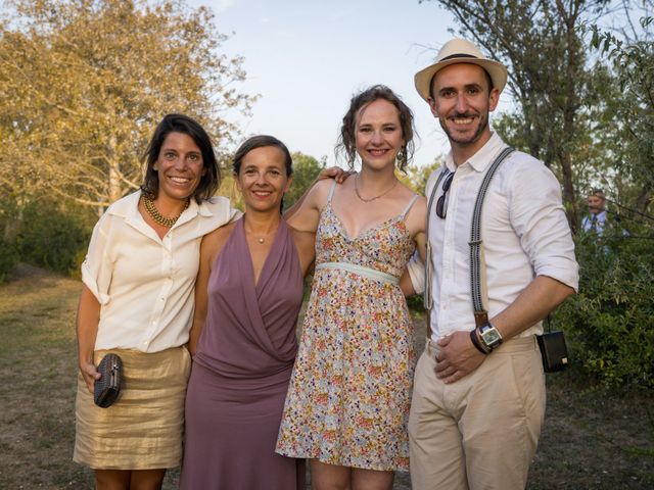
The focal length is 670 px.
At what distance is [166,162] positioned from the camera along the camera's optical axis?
3.21m

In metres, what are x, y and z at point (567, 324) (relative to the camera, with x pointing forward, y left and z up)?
(6.40, -2.31, -0.76)

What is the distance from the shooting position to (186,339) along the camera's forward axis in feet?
10.6

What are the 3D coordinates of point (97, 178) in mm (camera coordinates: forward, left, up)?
(15805, 5430, 1584)

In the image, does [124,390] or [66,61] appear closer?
[124,390]

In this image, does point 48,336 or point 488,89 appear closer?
point 488,89

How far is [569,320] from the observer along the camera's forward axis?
6359mm

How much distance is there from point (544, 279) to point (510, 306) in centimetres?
15

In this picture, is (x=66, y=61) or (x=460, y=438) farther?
(x=66, y=61)

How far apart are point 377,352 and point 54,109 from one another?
45.5 ft

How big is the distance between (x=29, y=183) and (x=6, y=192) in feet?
6.25

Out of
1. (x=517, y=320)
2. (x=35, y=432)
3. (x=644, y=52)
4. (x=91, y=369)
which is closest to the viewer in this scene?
(x=517, y=320)

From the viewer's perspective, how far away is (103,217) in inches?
125

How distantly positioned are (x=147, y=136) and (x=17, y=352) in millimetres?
6871

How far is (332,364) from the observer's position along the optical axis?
2926 millimetres

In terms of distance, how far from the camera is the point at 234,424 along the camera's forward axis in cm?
311

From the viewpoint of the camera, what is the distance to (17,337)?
9.81 m

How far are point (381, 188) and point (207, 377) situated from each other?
1210mm

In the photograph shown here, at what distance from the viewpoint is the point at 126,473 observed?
320 cm

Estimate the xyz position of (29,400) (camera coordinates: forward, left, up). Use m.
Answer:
(6.70, 2.99, -1.56)

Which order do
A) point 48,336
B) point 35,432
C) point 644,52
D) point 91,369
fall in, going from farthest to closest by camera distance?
1. point 48,336
2. point 35,432
3. point 644,52
4. point 91,369

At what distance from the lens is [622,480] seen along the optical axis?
15.5 ft

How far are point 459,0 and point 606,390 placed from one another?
14.6ft
